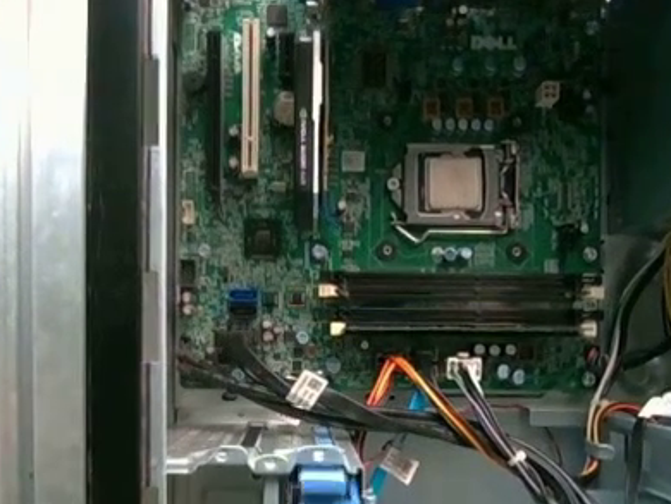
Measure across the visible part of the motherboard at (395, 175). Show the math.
True span ≈ 24.4 cm
Edge pixels: (178, 173), (601, 178)
Apparent span = sqrt((601 - 178)^2 + (178 - 173)^2) = 423 px
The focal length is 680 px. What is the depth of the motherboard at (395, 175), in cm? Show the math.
Depth = focal length * true span / apparent span = 680 * 24.4 / 423 = 39.2 cm
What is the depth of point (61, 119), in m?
0.403
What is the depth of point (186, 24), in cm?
38.8
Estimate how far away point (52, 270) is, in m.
0.404
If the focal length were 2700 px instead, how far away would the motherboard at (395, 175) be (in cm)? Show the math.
Depth = focal length * true span / apparent span = 2700 * 24.4 / 423 = 155.7 cm
